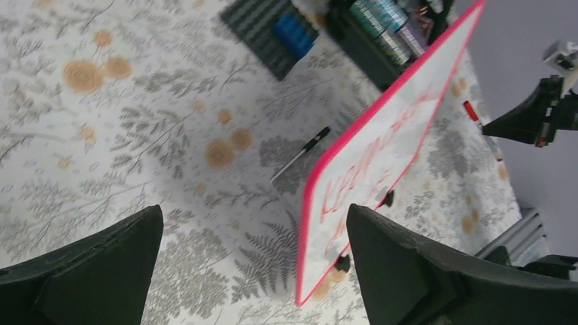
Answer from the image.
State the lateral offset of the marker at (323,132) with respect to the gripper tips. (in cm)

right 10.3 centimeters

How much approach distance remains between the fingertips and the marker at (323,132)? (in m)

0.298 meters

